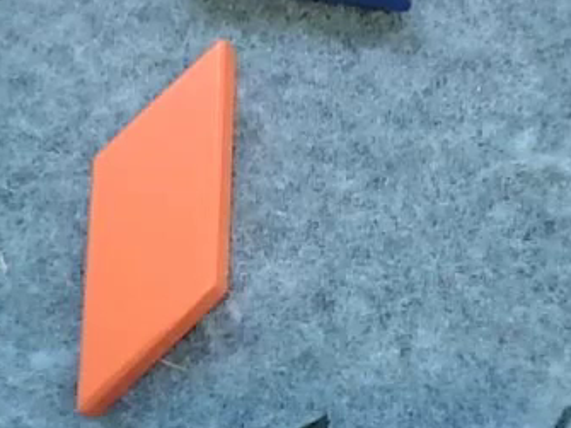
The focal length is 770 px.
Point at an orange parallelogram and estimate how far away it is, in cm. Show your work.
Position in the image: (154, 225)
Endpoints: (89, 224), (231, 232)
Apparent size = √((231 - 89)² + (232 - 224)²) = 142 px
Actual size ≈ 2.6 cm
Depth = focal length · actual size / apparent size = 770 · 2.6 / 142 = 14.1 cm
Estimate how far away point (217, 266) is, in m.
0.14
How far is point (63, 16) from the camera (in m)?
0.16
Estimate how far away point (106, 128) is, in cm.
15.3
